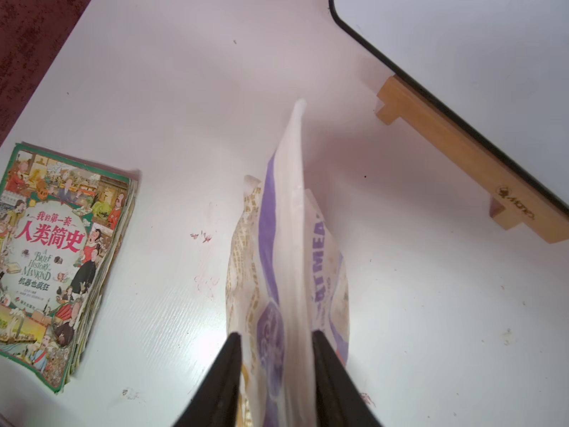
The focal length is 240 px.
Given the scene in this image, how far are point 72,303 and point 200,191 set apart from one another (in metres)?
0.189

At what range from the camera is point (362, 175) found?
10.73 inches

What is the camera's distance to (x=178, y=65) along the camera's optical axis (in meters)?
0.301

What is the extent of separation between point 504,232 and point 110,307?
0.439 metres

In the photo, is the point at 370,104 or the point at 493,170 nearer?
the point at 493,170

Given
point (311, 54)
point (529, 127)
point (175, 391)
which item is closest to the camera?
point (529, 127)

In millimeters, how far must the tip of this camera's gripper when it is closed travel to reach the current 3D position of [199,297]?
199

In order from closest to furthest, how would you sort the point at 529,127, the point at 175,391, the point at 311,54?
the point at 529,127 → the point at 175,391 → the point at 311,54

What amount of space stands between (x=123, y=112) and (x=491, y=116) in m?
0.394

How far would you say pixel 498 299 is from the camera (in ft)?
0.826

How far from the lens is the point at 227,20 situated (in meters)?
0.304

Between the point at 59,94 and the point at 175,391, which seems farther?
the point at 59,94

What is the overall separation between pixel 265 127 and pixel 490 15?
20.5 centimetres

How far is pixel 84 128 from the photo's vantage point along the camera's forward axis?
11.78 inches

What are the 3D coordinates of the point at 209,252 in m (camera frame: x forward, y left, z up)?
(0.272, 0.086, -0.041)

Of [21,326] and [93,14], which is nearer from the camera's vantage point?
[21,326]

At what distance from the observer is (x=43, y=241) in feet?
0.919

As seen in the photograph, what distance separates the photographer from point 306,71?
290 millimetres

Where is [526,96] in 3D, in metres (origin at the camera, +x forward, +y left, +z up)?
(0.187, -0.181, 0.081)

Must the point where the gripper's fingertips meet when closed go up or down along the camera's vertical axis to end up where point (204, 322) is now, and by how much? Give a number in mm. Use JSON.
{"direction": "down", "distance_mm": 64}

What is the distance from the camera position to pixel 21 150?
11.63 inches

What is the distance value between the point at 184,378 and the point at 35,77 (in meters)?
0.472

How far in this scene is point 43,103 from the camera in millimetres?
306

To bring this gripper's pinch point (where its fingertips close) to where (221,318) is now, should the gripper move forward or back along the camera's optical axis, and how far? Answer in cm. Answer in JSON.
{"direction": "forward", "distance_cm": 16.8}

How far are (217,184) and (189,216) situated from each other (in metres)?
0.048

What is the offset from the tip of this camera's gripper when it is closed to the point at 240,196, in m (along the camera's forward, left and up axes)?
(0.181, 0.048, 0.067)

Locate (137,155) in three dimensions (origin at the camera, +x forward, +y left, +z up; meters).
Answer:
(0.291, 0.186, 0.068)
